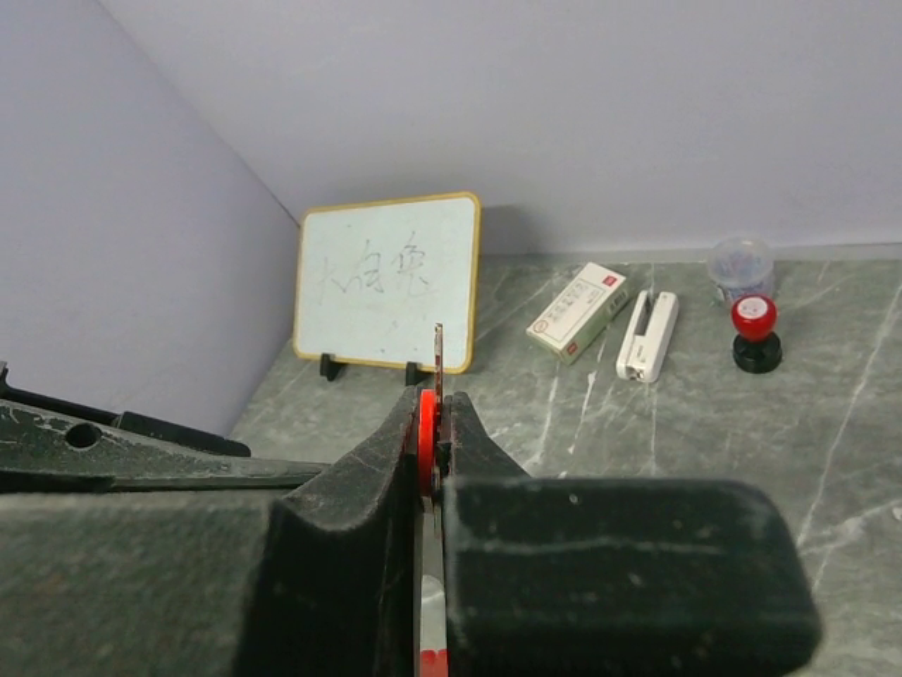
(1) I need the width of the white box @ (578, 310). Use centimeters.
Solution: 6.1 cm
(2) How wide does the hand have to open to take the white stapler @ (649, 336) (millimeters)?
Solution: 43 mm
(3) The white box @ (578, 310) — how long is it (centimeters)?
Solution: 11.5 cm
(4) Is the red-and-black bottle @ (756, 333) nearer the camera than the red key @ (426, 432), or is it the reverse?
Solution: The red key
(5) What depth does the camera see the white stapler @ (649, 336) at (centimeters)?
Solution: 55.7 cm
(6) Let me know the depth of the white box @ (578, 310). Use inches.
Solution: 23.8 in
